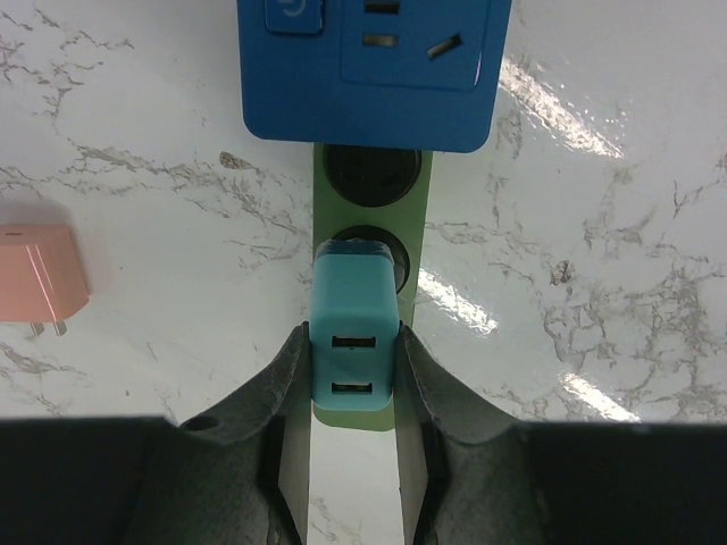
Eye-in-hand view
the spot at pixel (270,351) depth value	24.7 cm
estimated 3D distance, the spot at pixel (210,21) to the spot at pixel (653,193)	20.1 cm
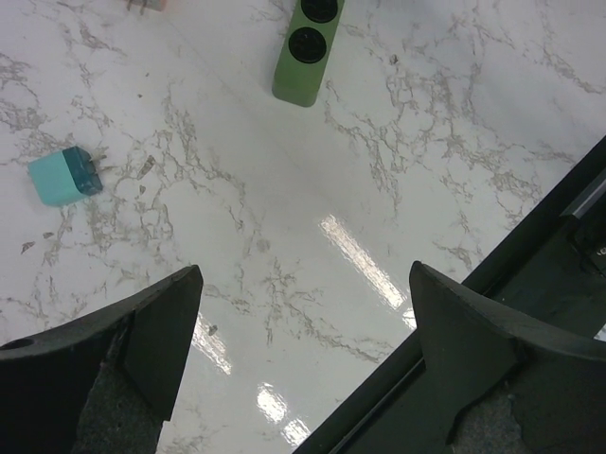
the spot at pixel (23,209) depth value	33.5 cm
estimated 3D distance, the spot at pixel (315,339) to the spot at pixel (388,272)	10.0 cm
